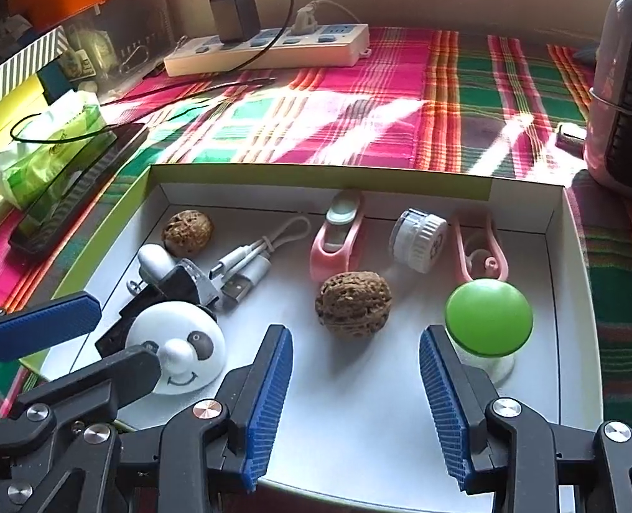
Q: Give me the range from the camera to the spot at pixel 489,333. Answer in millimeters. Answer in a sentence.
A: In camera coordinates, the spot at pixel 489,333 has a depth of 121 millimeters.
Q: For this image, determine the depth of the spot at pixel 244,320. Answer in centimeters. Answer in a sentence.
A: Looking through the camera, the spot at pixel 244,320 is about 18.1 centimeters away.
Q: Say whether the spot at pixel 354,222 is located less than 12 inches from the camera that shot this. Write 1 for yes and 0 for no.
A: 1
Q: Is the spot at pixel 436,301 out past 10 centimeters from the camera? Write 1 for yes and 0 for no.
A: 1
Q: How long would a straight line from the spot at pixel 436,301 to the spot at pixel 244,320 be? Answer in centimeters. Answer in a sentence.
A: The 3D distance between the spot at pixel 436,301 and the spot at pixel 244,320 comes to 9.1 centimeters.
